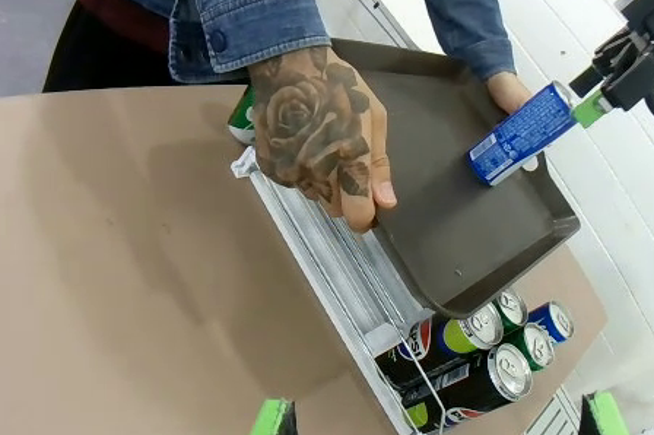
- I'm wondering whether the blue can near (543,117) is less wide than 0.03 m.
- Nope.
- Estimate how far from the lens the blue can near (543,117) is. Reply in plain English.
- It's 0.517 m away.
